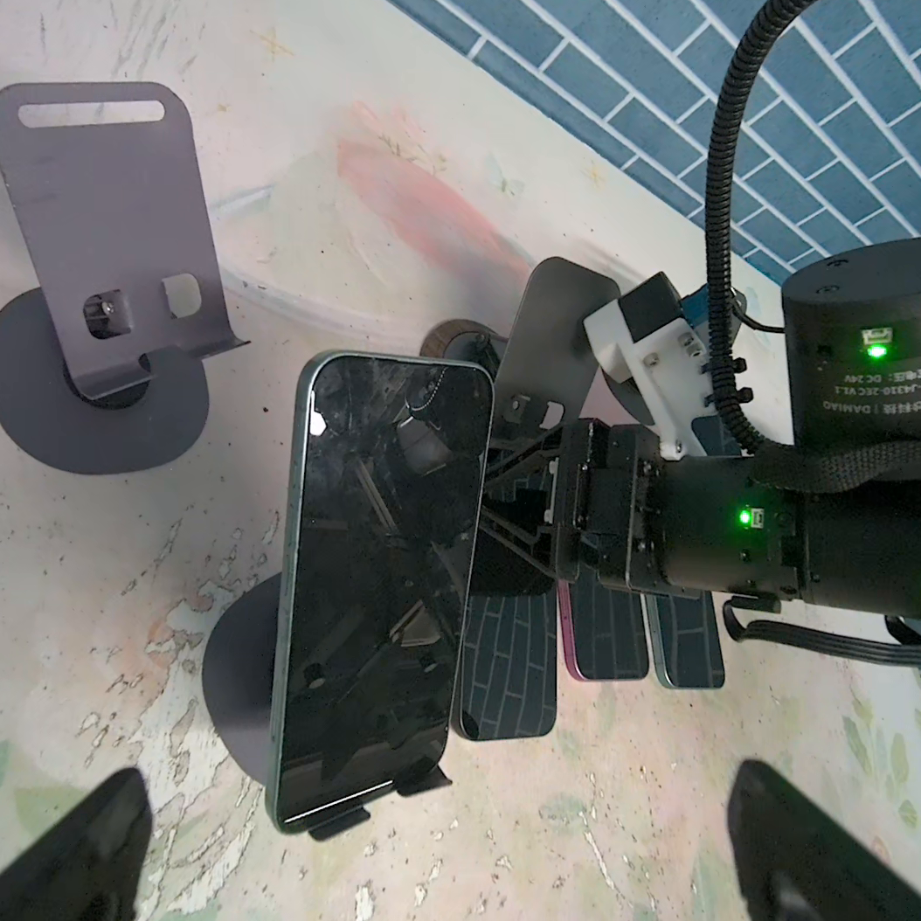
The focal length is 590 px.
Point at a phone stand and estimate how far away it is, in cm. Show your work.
Position in the image: (100, 344)
Edges: (109, 83), (115, 473)
Apparent size = sqrt((115 - 109)^2 + (473 - 83)^2) = 390 px
True size: about 13.7 cm
Distance from the camera = focal length * true size / apparent size = 590 * 13.7 / 390 = 20.7 cm
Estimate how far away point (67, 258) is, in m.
0.184
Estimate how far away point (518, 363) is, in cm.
32.1
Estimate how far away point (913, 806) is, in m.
0.562
